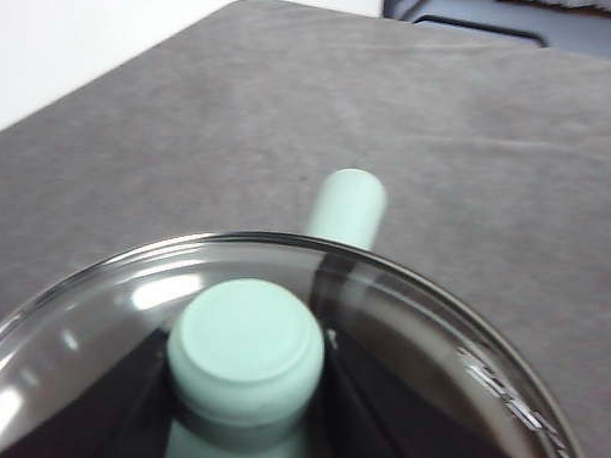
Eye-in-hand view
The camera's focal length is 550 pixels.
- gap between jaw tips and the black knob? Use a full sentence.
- I can't tell, because I don't see any black knob.
